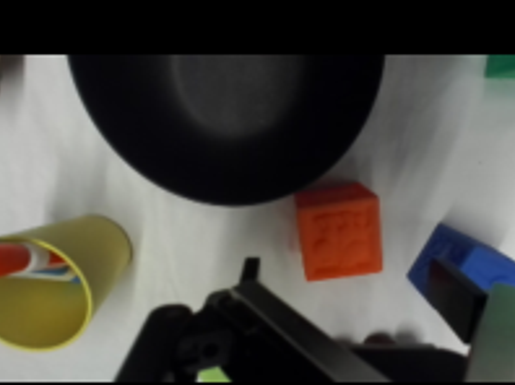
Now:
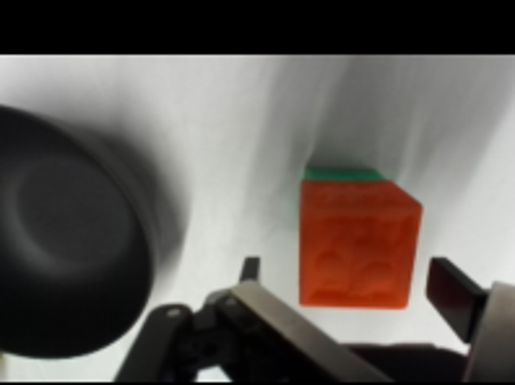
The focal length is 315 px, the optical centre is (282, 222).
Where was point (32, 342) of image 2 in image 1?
[214, 193]
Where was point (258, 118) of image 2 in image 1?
out of view
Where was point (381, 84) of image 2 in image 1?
out of view
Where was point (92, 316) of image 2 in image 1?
[266, 174]
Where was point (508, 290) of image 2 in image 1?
on the gripper
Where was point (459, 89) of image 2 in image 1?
out of view
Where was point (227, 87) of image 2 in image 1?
out of view
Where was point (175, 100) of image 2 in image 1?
out of view
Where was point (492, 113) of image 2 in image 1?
out of view
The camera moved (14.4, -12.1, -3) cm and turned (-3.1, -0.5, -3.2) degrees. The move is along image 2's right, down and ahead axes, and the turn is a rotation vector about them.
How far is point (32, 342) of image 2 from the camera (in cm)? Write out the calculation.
Match in image 1: (214, 193)
Lens distortion: small
Corrected for the turn = (214, 193) rotated by (3.1, 0.5, 3.2) degrees = (219, 172)
Shift in x = 219 - 32 = 187 px
Pixels from centre = 219 - 282 = -63 px
Depth = (focal length * move right - pixels from centre * move ahead) / shift = (315 * 14.4 - (-63) * (-3)) / 187 = (4536 - 189) / 187 = 4347 / 187 = 23.2 cm
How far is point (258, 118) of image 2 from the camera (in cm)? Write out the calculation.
Match in image 1: out of view, so can't triangulate
Depth by eye: about 22.8 cm
